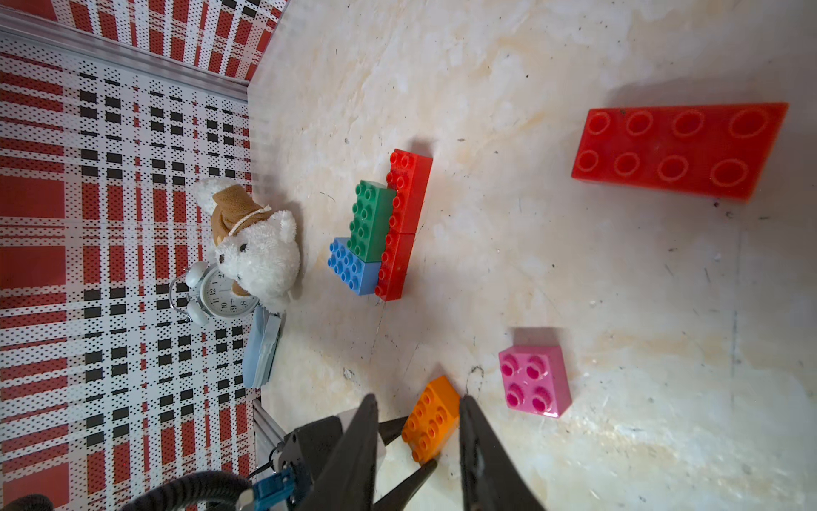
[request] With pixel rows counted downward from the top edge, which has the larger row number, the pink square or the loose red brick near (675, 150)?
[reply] the pink square
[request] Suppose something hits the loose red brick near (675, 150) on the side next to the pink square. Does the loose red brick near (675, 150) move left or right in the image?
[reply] right
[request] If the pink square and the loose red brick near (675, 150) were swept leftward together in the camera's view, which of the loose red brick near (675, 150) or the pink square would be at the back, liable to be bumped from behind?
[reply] the loose red brick
